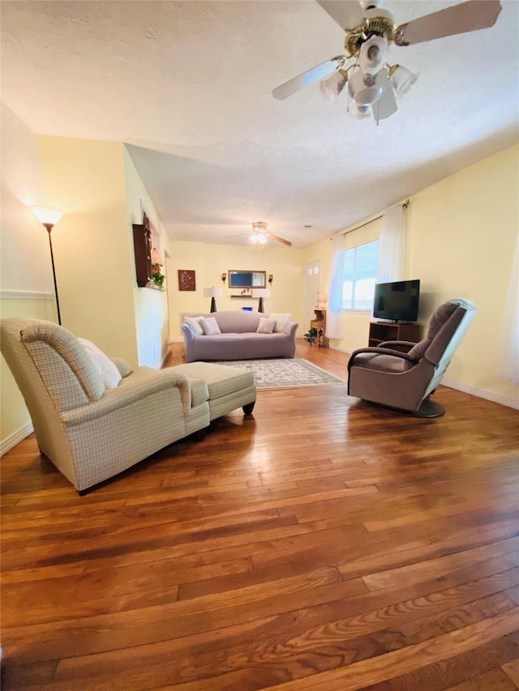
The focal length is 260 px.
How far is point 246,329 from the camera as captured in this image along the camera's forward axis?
5504 mm

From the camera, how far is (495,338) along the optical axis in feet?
9.31

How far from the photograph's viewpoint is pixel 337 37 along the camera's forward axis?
4.85 ft

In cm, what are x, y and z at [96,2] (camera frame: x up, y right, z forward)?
(170, -81, 130)

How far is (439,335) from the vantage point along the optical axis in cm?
216

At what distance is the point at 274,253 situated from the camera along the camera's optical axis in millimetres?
7234

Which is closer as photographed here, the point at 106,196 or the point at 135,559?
the point at 135,559

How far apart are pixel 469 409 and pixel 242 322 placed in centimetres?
395

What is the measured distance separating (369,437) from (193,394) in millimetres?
1418

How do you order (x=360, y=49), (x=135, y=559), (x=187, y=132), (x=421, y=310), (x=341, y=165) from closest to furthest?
(x=135, y=559), (x=360, y=49), (x=187, y=132), (x=341, y=165), (x=421, y=310)

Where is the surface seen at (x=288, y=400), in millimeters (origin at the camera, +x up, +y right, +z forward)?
(-591, 309, 2814)

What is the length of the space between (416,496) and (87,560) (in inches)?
64.4

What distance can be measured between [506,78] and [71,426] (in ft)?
11.4

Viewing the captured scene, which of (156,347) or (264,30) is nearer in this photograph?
(264,30)

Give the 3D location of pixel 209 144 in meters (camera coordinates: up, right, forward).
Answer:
(1.90, -0.47, 2.48)

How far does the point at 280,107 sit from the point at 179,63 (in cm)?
75

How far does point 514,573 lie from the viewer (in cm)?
105

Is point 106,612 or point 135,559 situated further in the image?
point 135,559

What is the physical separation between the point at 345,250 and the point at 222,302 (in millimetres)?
3354

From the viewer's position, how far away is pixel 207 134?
2340mm

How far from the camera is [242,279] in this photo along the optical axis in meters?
7.10

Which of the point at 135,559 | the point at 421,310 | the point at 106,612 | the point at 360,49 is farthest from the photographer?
the point at 421,310

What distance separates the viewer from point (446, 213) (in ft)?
10.7
